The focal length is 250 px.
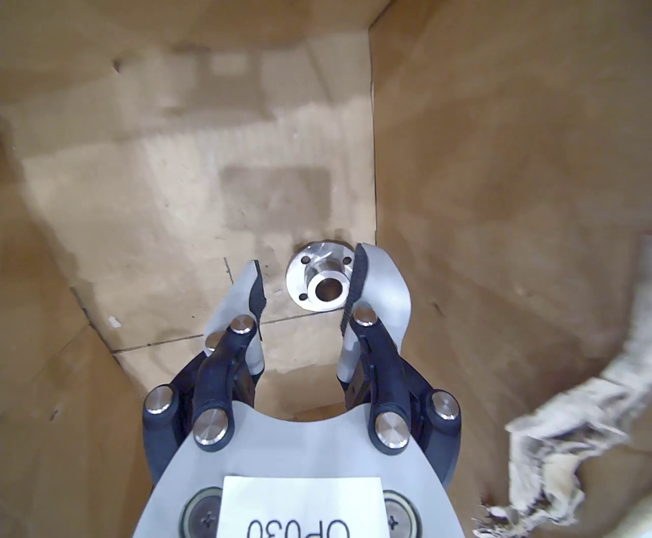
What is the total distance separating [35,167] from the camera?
0.392m
